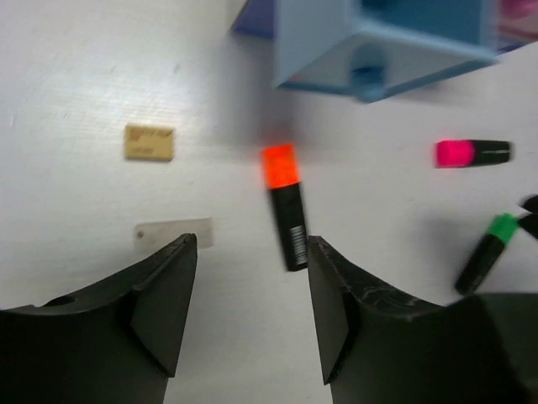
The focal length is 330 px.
**What is the projected distance from the fingertips to the blue drawer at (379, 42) along the approach direction? Report lengths in mm. Digits only.**
44

**What is the projected distance from the fingertips to the tan eraser along the approach direction? Report lengths in mm. Digits only.**
95

**Does the blue drawer sit on the left-hand side of the gripper in this picture?**
no

**How much do the fingers need to go left or right to get in line with the tan eraser? Report lengths in mm. Digits only. Use signs: + is right.**
-73

